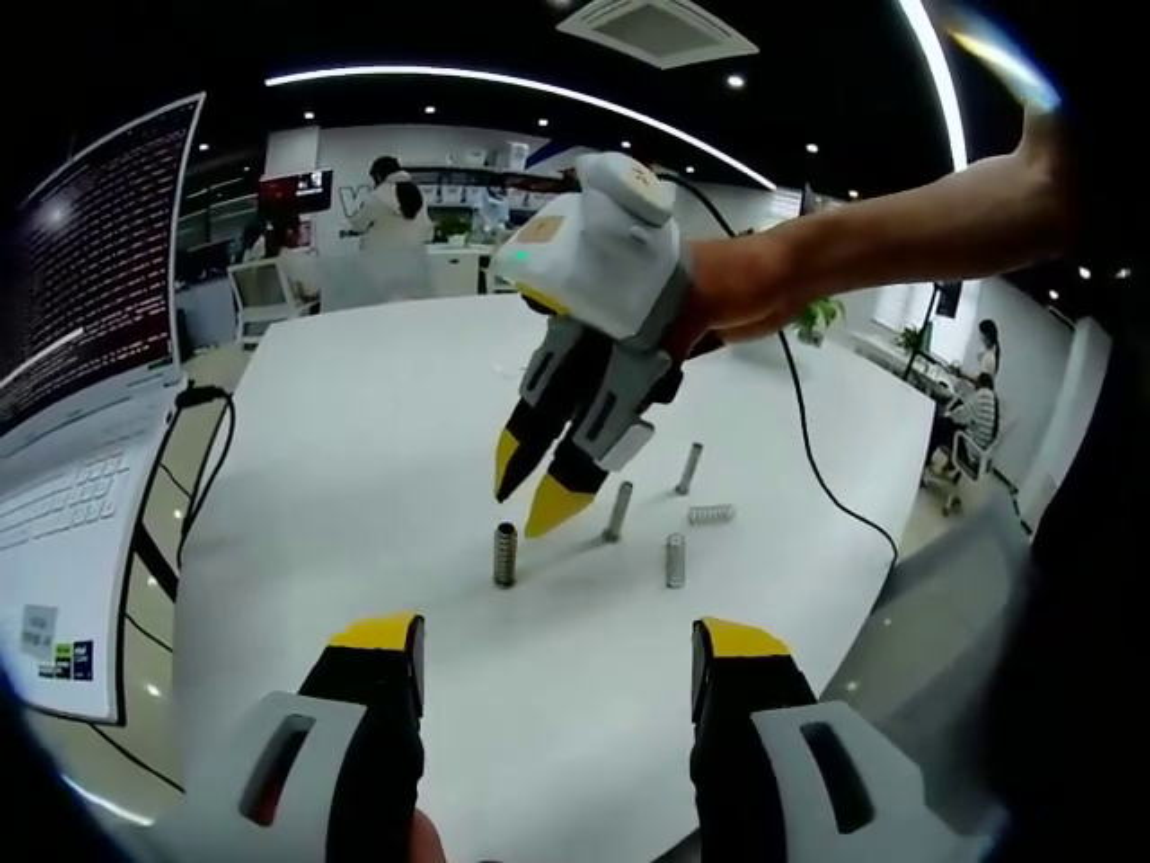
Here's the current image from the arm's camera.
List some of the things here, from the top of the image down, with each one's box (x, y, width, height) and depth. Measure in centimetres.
computer monitor: [259, 169, 75, 49], 200.5 cm
green potted plant: [438, 212, 35, 34], 310.0 cm
green potted plant: [794, 298, 52, 49], 78.8 cm
silver metal spring: [602, 482, 30, 61], 31.6 cm
silver metal spring: [688, 505, 49, 20], 35.6 cm
silver metal spring: [492, 521, 26, 67], 23.8 cm
silver metal spring: [665, 532, 21, 58], 30.0 cm

